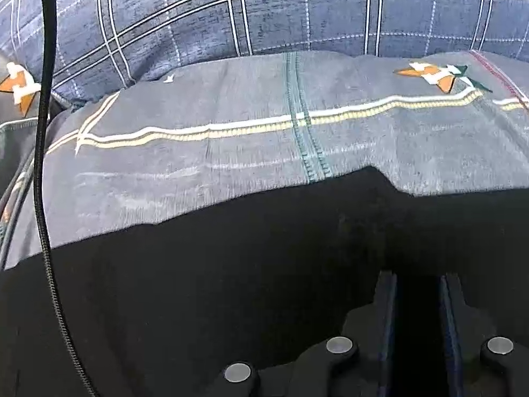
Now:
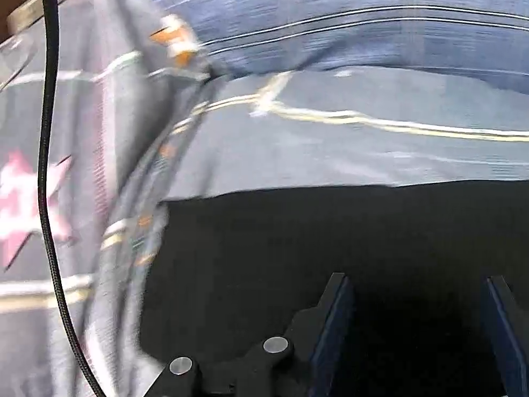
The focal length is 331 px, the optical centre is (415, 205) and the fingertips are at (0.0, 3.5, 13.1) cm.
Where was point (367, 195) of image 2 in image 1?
[127, 241]
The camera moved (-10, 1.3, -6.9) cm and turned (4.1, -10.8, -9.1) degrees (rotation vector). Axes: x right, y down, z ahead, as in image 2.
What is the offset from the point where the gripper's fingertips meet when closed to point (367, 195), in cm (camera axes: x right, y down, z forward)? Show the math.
In image 1: (127, 241)
Lens distortion: too large to triangulate
Depth by eye: about 21.6 cm
Right of the camera = (x - centre x) * depth / focal length = (367 - 415) * 21.6 / 331 = -3.1 cm
Down from the camera = (y - centre y) * depth / focal length = (195 - 205) * 21.6 / 331 = -0.7 cm
Offset = (right, down, depth) - fingertips = (-3.1, -0.7, 21.6) - (0.0, 3.5, 13.1) = (-3.1, -4.2, 8.5) cm
Between the fingers? no
